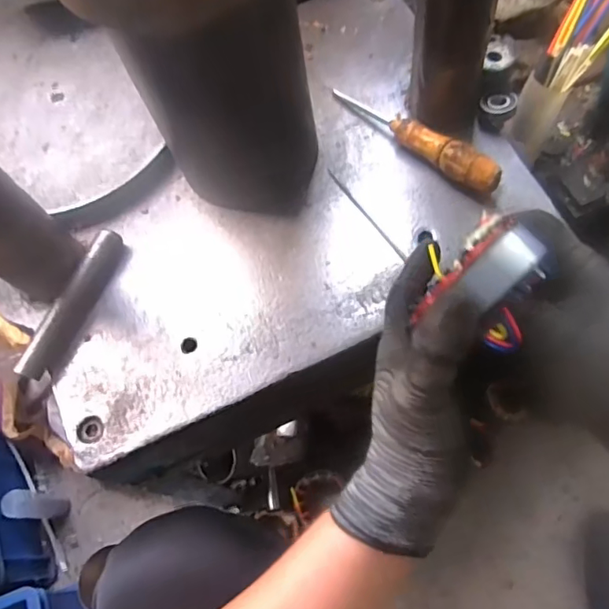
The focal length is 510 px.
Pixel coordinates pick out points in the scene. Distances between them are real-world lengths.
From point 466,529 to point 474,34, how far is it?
2.170ft

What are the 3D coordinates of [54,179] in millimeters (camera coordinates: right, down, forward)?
(-222, -109, 502)

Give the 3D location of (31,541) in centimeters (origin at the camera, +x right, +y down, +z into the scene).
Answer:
(-41.1, 36.4, 78.5)

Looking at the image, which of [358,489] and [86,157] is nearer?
[358,489]

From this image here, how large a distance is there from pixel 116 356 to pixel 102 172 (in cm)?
17.1

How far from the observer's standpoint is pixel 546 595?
0.680 metres

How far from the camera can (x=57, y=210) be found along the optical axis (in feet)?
1.598

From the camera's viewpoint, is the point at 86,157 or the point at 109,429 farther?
the point at 86,157

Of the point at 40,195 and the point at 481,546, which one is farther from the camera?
the point at 481,546

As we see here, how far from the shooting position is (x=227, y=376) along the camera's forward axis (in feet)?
1.388

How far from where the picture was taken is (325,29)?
56.8 cm

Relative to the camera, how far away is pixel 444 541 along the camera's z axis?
0.742 metres

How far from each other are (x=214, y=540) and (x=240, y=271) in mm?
225

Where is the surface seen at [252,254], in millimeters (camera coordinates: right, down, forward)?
(-45, -42, 471)

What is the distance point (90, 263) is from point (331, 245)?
0.206m

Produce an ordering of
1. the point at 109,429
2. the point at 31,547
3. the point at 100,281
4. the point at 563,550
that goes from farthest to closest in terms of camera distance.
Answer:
the point at 31,547, the point at 563,550, the point at 100,281, the point at 109,429

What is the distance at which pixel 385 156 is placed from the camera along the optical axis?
1.618 ft

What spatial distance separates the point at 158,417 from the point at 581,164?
510 millimetres

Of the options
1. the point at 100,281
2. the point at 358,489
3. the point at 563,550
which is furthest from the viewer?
the point at 563,550

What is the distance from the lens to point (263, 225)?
18.93 inches

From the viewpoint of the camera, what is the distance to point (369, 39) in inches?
21.83

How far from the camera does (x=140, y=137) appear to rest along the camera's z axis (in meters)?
0.509

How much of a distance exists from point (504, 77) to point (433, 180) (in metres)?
0.117
